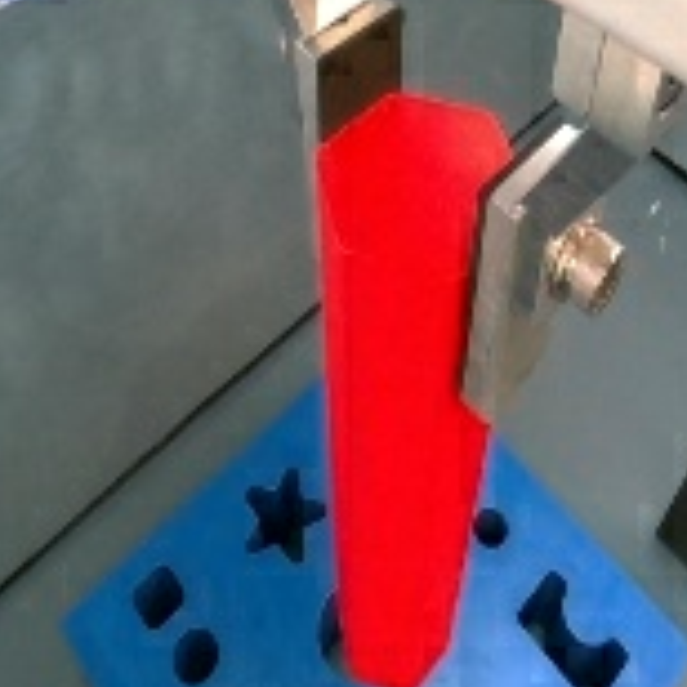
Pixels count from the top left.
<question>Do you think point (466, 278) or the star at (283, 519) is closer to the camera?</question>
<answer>Pretty sure it's point (466, 278).</answer>
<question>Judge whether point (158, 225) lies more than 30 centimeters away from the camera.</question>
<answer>yes</answer>
